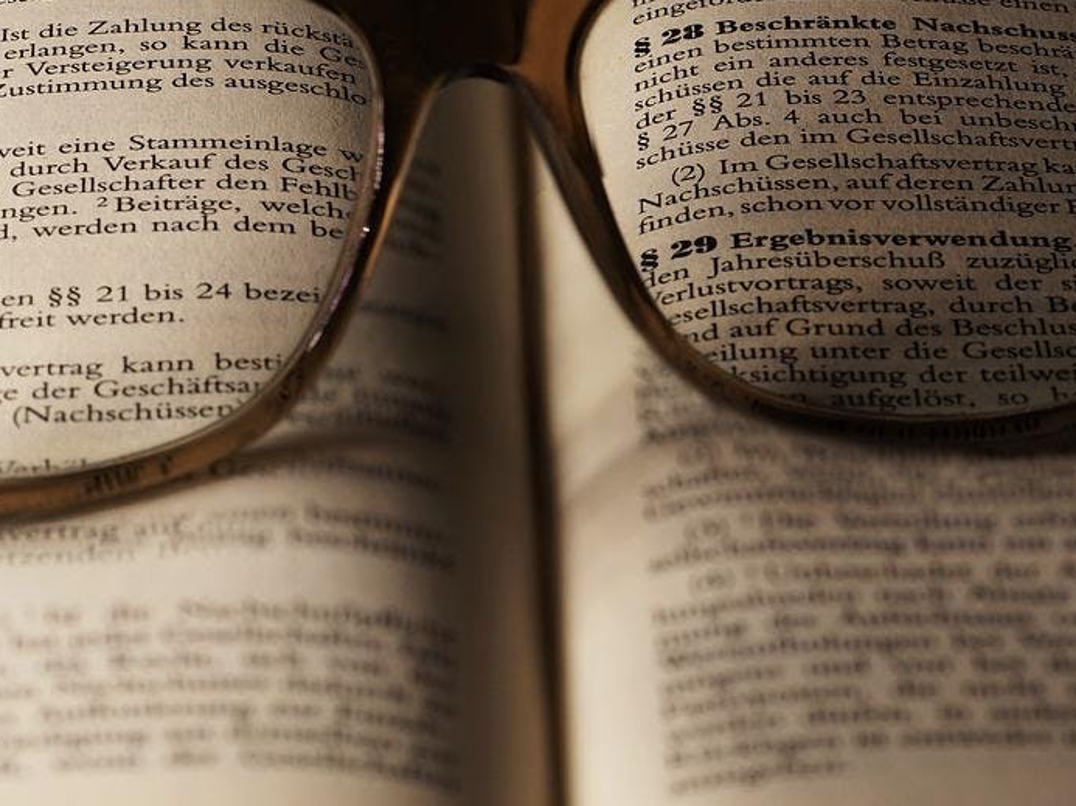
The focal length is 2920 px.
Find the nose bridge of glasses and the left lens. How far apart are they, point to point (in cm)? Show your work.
Nose bridge of glasses: at (449, 24), depth ≈ 24.0 cm
Left lens: at (38, 201), depth ≈ 22.8 cm
Gap across the image ≈ 3.5 cm
Depth gap = 24.0 − 22.8 = 1.2 cm
Total distance = √(gap across the image² + depth gap²) = √(3.5² + 1.2²) = 3.7 cm
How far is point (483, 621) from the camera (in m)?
0.226
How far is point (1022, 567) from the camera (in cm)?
22.2
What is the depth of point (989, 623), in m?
0.219
